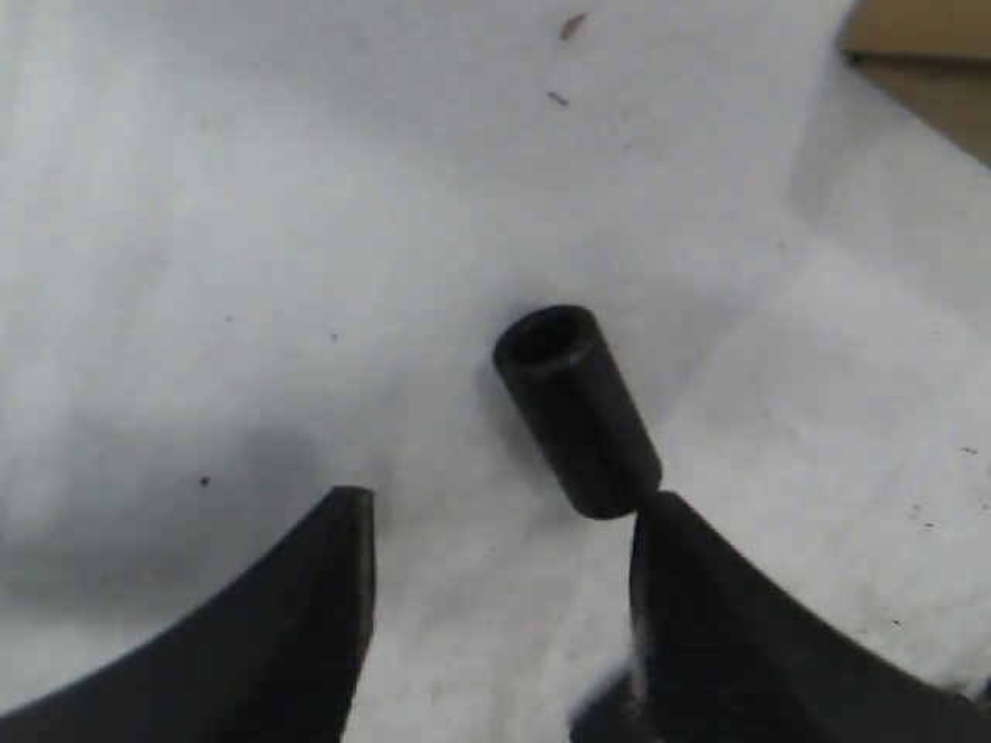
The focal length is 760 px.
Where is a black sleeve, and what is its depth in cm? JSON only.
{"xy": [576, 410], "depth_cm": 11.8}
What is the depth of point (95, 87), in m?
0.094
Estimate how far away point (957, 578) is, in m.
0.202
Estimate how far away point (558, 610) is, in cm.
15.5
